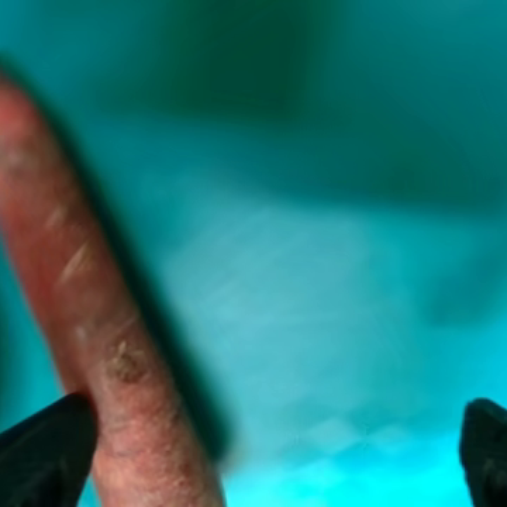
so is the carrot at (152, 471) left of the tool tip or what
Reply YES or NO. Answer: YES
